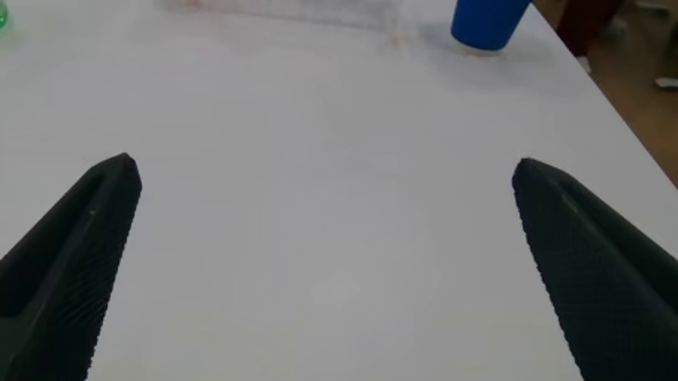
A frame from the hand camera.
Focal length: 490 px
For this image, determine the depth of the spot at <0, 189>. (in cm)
Around 28.2 cm.

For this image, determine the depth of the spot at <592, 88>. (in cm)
Around 49.8 cm.

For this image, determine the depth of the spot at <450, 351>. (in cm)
Around 26.2 cm.

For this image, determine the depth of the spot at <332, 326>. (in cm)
Around 25.9 cm.

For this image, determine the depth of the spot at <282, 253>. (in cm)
Around 28.8 cm.

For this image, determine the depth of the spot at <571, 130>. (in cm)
Around 43.9 cm.

